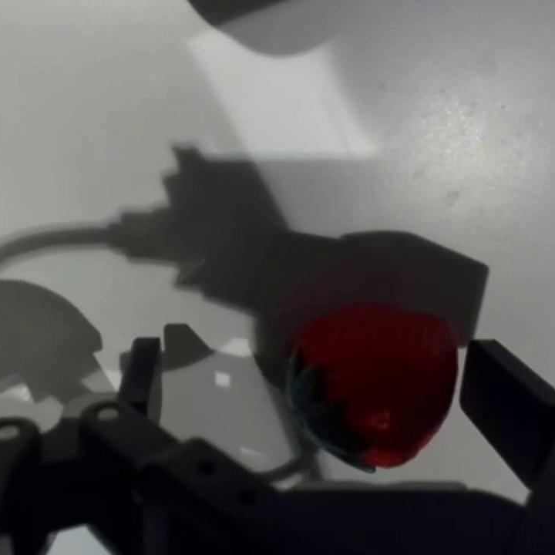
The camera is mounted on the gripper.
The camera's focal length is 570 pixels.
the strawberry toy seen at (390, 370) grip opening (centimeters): 4
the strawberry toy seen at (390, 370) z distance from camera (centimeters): 14
